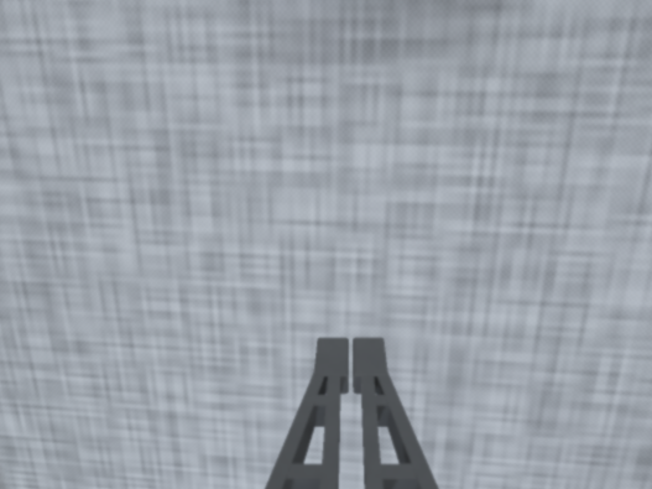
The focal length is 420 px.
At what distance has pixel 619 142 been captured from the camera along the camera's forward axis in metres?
0.15

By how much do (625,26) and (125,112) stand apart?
0.19 meters

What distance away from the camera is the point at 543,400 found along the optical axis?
180 mm

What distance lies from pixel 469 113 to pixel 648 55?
63mm

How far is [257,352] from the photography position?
0.19 meters

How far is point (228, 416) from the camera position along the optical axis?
0.662 ft

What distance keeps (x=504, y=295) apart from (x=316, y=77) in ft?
0.38

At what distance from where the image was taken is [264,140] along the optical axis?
0.550ft

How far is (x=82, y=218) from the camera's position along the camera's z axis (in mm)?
186

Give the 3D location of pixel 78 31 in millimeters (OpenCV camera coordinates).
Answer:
(-95, -82, 167)

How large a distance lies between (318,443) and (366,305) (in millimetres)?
76

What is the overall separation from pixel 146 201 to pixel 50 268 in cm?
5.8

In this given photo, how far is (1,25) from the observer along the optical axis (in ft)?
0.56

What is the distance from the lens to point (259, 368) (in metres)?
0.19

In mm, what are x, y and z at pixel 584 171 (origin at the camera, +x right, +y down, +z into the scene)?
(98, -28, 155)

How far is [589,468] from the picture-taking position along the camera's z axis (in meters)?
0.18

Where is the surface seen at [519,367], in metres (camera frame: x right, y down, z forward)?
(0.084, 0.054, 0.178)
